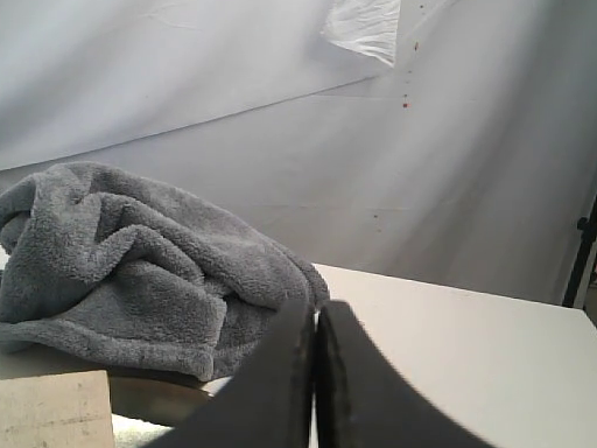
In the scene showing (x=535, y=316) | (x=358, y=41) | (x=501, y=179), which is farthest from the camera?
(x=501, y=179)

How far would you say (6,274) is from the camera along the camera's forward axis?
1.450 ft

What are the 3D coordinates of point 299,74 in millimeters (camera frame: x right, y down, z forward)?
(1, -301, 1148)

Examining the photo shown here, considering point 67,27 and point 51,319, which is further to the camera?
point 67,27

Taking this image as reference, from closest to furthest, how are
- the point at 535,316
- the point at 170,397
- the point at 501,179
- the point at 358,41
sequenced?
the point at 170,397
the point at 535,316
the point at 358,41
the point at 501,179

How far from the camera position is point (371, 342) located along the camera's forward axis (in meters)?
0.10

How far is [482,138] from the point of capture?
3.936ft

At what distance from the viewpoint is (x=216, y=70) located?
115.0 centimetres

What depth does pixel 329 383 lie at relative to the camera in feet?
0.29

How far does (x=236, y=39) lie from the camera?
1.13 meters

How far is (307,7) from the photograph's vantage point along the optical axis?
1.11 m

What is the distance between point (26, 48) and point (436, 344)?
988 mm

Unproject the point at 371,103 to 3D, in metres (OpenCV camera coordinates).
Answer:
(0.150, -0.248, 1.174)

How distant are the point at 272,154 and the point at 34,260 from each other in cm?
80.6

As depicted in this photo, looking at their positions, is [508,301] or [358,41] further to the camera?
[358,41]

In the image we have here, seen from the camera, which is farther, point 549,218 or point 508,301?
point 549,218

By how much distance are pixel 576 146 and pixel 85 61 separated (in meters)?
1.02

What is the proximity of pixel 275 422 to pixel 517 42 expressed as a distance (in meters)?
1.21

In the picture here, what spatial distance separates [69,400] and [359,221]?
980 millimetres

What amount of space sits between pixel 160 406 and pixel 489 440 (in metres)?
0.26

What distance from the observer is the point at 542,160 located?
121.1cm

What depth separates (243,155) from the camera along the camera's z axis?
1.21 metres

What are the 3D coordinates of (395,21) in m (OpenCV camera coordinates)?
(0.184, -0.382, 1.078)
